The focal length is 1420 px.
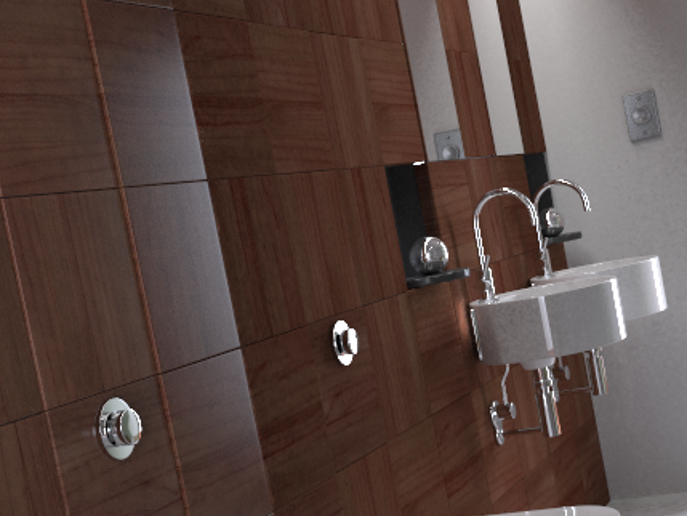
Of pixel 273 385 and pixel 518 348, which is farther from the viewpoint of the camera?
pixel 273 385

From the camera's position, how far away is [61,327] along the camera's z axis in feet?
7.23

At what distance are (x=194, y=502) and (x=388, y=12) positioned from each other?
0.92 metres

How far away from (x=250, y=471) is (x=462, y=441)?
0.40m

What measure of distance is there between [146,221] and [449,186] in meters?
0.52

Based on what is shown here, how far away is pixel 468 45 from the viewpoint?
8.09 ft

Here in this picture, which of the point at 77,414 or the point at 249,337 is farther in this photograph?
the point at 249,337

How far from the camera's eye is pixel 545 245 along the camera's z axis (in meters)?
2.45

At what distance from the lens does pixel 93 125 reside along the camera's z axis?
2.38 meters

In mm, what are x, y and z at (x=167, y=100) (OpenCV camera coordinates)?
(-313, -282, 2599)

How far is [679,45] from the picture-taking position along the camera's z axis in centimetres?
232

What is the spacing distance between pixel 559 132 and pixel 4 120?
0.90 meters

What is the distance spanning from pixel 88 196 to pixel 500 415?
2.63 feet

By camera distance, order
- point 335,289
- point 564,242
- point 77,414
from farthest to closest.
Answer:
point 335,289
point 564,242
point 77,414

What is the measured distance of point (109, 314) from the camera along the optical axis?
233cm

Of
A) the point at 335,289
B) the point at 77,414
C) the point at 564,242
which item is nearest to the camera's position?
the point at 77,414

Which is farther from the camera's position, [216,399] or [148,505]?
[216,399]

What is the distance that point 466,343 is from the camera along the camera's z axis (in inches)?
99.2

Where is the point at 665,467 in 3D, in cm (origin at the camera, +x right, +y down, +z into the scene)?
(55, 36, 240)

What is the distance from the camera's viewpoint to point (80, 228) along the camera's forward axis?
2.30 metres

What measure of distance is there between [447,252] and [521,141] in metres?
0.24

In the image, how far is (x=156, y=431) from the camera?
7.84ft

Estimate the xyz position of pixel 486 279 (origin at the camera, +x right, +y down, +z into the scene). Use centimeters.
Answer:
(25, 4, 249)
